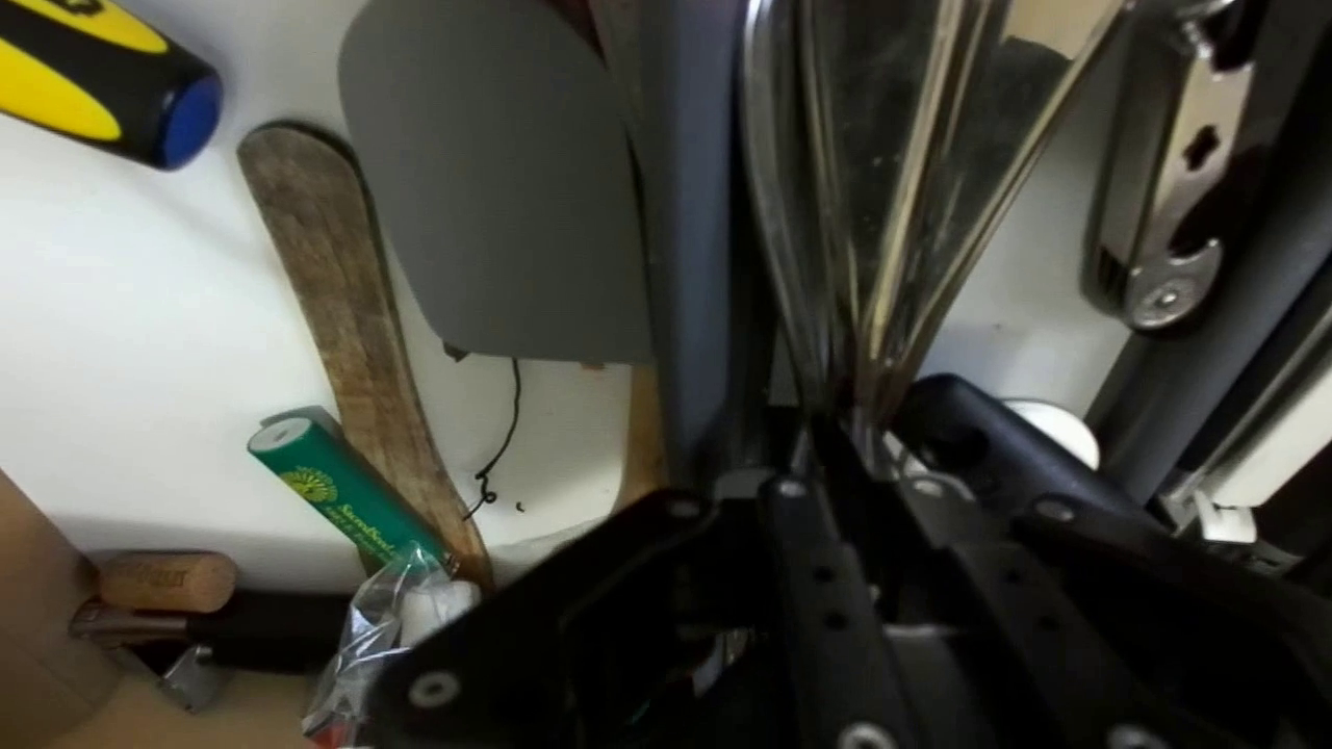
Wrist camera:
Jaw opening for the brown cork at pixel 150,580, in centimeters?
Somewhere near 2.1 cm.

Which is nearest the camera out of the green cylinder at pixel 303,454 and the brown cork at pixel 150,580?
The green cylinder is in front.

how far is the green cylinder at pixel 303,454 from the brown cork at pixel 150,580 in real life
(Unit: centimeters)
That's roughly 12.7 cm.

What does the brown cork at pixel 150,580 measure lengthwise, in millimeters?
I'd put the brown cork at pixel 150,580 at 52 mm.

